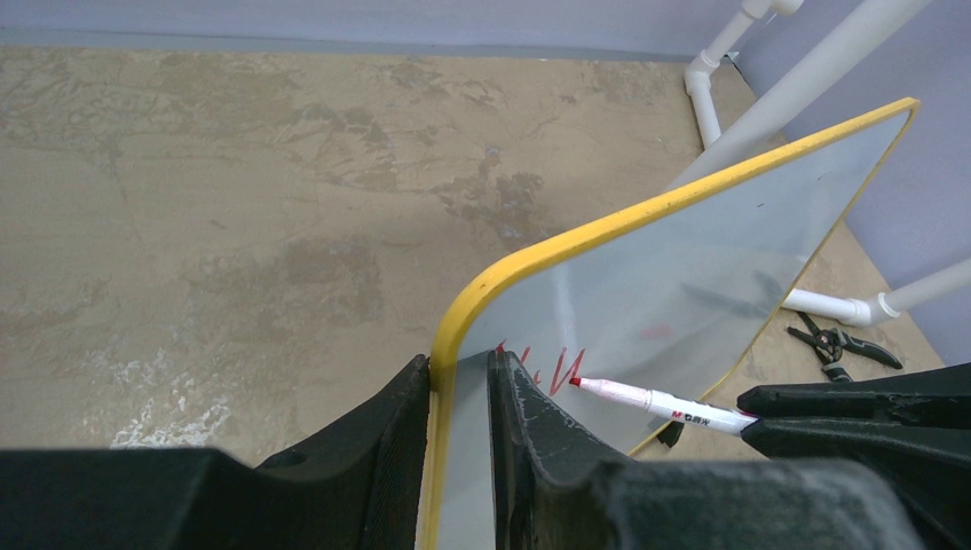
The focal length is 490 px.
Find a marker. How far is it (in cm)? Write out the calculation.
Position in the image: (658, 403)
Edge pixels: (570, 382), (746, 426)
Span in the image = sqrt((746 - 570)^2 + (426 - 382)^2) = 181 px
True span ≈ 7.2 cm
Distance from the camera = focal length * true span / span in the image = 490 * 7.2 / 181 = 19.5 cm
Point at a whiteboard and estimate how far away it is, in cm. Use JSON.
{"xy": [688, 264], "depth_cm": 21.5}
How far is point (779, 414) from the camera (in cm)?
19.8
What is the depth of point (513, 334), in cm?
15.1
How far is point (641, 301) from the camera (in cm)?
20.6
